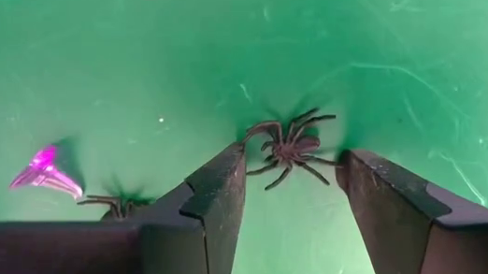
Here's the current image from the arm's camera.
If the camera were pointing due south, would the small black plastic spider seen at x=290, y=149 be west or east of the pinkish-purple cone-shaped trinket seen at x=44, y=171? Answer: West.
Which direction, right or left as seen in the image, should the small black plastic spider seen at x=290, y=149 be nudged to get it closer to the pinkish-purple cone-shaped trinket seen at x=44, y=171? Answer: Left.
